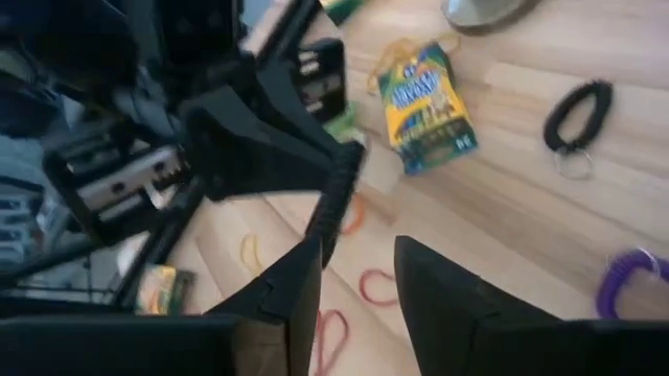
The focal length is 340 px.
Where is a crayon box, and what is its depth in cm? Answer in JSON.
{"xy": [429, 99], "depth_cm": 31.9}
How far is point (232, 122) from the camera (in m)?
0.160
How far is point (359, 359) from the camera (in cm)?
29.9
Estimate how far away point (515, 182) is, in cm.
26.7
